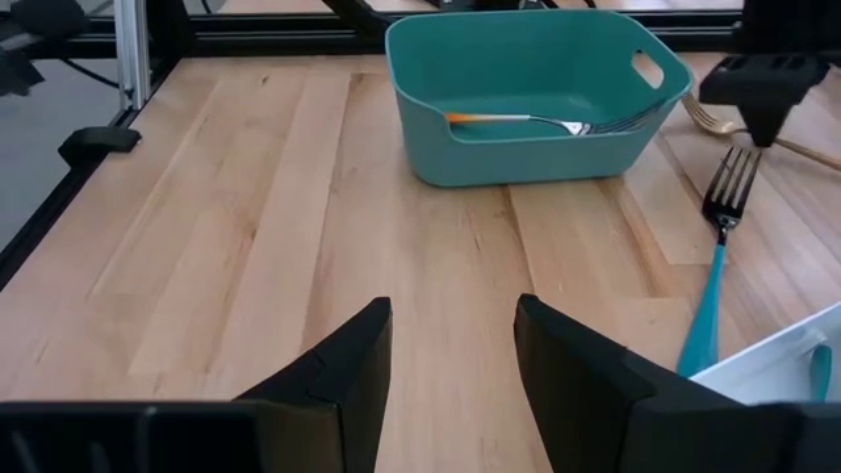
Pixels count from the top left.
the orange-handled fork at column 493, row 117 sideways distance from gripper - Right: 56 mm.
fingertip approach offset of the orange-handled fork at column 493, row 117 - 297 mm.
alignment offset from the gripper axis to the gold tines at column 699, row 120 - Right: 242 mm and up: 22 mm.
